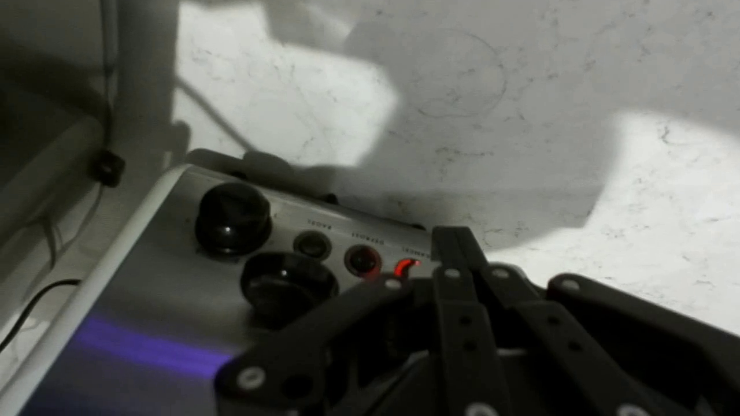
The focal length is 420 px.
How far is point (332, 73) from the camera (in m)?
0.171
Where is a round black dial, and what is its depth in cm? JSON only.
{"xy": [232, 220], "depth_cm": 16.2}
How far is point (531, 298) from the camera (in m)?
0.113
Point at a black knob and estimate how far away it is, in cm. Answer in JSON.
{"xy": [285, 286], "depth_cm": 13.9}
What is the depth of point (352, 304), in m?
0.110
